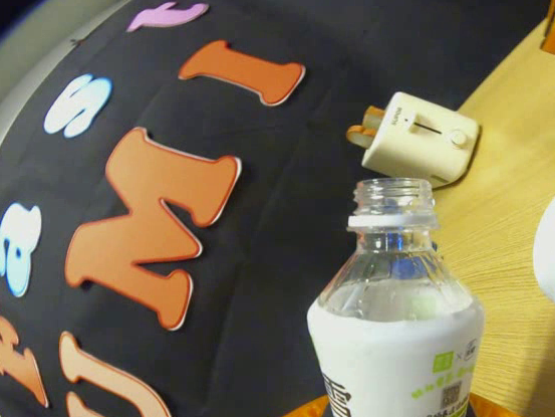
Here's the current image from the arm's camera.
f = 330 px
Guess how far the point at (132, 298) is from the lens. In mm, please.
590 millimetres
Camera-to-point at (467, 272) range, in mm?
353 millimetres
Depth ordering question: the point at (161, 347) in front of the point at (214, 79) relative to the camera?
yes
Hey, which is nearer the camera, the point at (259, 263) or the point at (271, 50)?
the point at (259, 263)
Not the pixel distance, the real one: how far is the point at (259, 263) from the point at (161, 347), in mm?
278 millimetres
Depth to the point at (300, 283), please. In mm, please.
592 millimetres
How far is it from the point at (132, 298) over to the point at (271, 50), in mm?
728 millimetres
